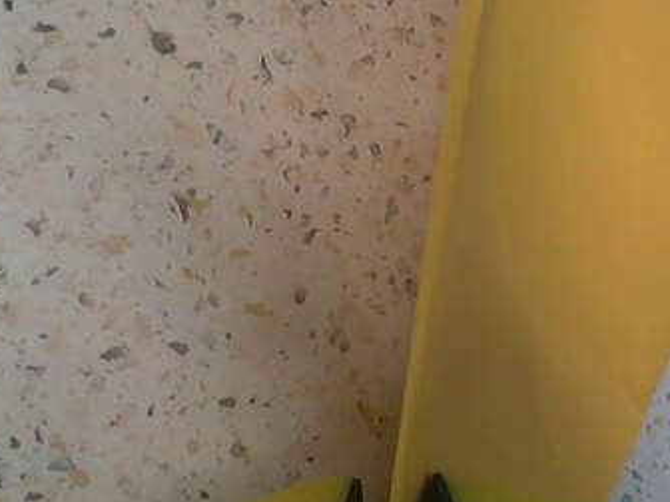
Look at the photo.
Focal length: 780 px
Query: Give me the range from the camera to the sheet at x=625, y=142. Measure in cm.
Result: I'd say 13.3 centimeters.
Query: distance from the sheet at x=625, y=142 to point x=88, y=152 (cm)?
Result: roughly 8.8 centimeters
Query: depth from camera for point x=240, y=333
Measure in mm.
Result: 110 millimeters.
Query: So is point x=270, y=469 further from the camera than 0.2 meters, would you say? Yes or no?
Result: No.
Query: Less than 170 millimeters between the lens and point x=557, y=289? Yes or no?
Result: Yes.
